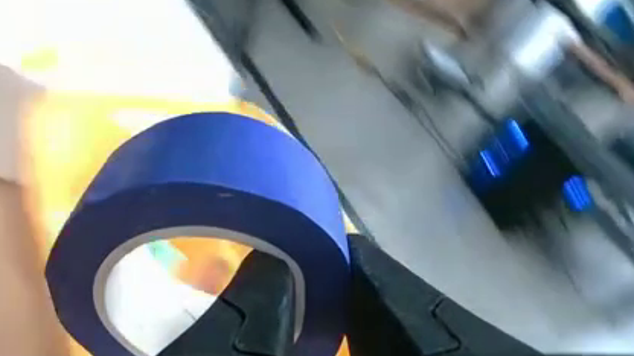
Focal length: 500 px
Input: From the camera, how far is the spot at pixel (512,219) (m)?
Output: 2.60 meters
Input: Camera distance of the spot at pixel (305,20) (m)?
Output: 3.06 meters
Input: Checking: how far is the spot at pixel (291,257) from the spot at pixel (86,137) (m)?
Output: 0.19 meters
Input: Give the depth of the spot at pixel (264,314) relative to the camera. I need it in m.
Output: 0.07 meters
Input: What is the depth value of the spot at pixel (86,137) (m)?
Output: 0.24 meters
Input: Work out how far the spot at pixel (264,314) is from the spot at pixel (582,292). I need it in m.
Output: 2.86 meters
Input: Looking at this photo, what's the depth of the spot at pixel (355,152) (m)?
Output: 2.27 meters
